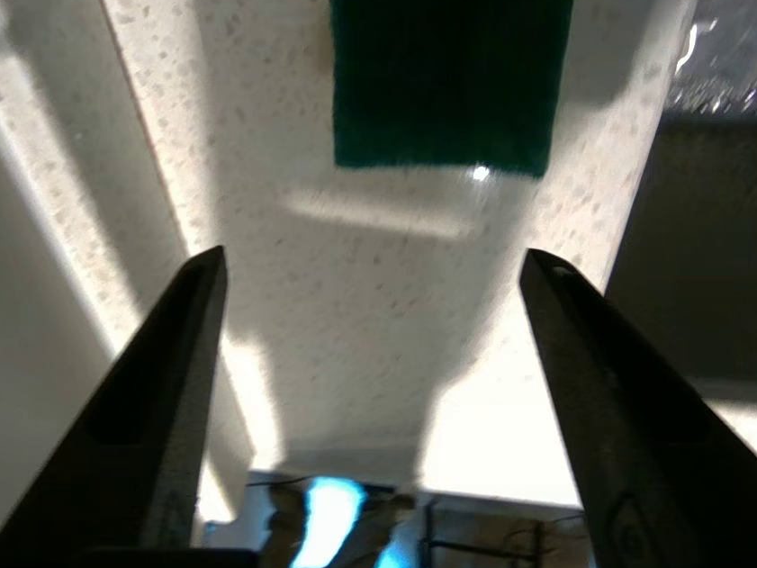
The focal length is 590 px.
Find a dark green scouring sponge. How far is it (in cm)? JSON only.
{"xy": [452, 24], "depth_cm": 13.6}
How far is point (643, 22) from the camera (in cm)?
14.7
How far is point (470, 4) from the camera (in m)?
0.13
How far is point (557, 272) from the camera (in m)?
0.12
